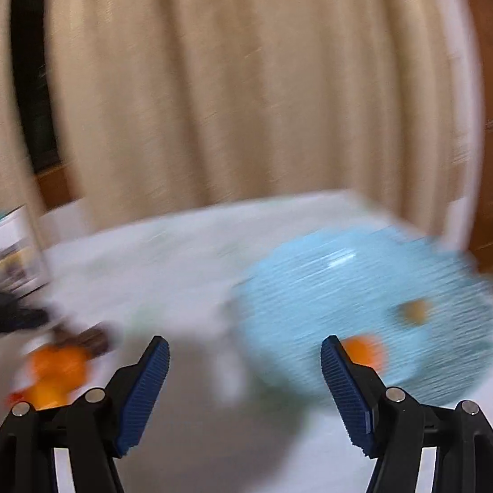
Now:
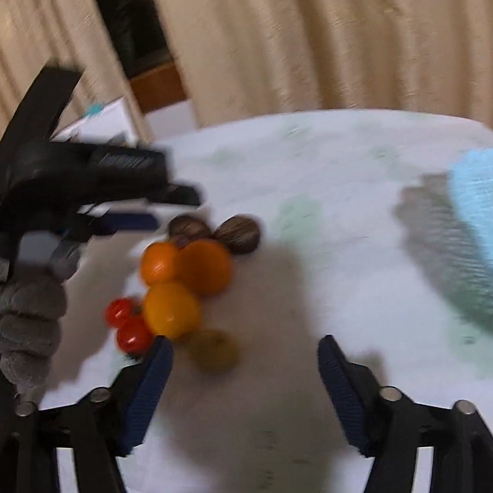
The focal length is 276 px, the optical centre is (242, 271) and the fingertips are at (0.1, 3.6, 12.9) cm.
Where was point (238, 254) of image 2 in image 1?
[96, 356]
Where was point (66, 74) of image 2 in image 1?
out of view
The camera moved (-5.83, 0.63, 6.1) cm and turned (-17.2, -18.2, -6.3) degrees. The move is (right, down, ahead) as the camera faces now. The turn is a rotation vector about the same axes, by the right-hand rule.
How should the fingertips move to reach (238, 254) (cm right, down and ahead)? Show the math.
Same point in image 1: (96, 356)
Lens distortion: too large to triangulate
Depth ≈ 21.6 cm
Right of the camera = (x - centre x) * depth / focal length = (238 - 242) * 21.6 / 276 = -0.3 cm
Down from the camera = (y - centre y) * depth / focal length = (254 - 271) * 21.6 / 276 = -1.3 cm
From the fingertips = (right, down, depth) - fingertips = (-0.3, -1.3, 21.6) - (0.1, 3.6, 12.9) = (-0.4, -4.9, 8.7) cm
Is that point where the fingertips would close? no
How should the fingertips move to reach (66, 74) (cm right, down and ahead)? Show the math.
Same point in image 1: out of view, so can't triangulate
Depth ≈ 11.3 cm
Right of the camera ≈ -11.1 cm
Down from the camera ≈ -12.4 cm
From the fingertips = (right, down, depth) - fingertips = (-11.1, -12.4, 11.3) - (0.1, 3.6, 12.9) = (-11.2, -16.0, -1.6) cm
Is that point where the fingertips would close? no
